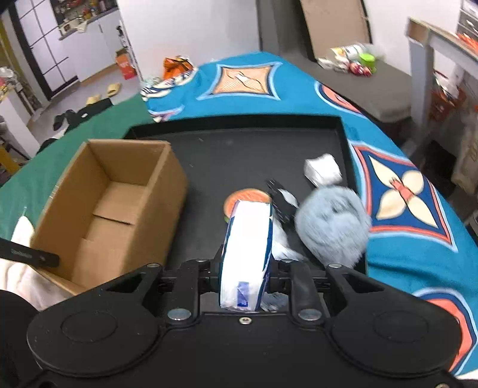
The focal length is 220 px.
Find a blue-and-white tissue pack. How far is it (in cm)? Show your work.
Position in the image: (247, 247)
Edges: (222, 251), (269, 260)
Span in the image = sqrt((269 - 222)^2 + (260 - 251)^2) = 48 px
True span: about 2.1 cm
Depth = focal length * true span / span in the image = 220 * 2.1 / 48 = 9.6 cm
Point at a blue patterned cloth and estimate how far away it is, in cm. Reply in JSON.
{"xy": [418, 194], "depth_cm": 27.5}
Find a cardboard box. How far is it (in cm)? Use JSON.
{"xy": [119, 209], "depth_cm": 31.1}
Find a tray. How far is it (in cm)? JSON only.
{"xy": [239, 149], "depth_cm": 36.5}
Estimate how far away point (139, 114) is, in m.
0.489
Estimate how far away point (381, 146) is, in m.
0.329
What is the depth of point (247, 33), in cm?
134.6
